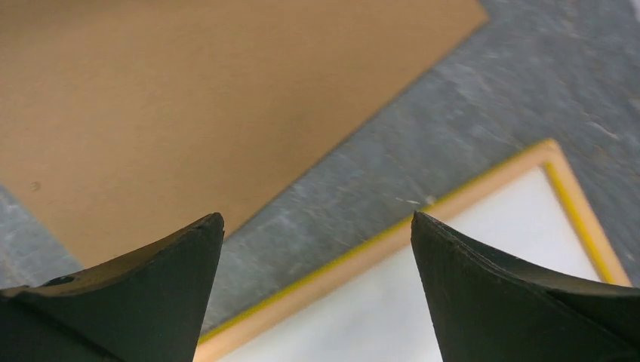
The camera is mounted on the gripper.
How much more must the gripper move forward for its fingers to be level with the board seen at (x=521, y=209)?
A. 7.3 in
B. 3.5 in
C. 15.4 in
B. 3.5 in
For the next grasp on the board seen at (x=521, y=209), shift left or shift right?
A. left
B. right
B. right
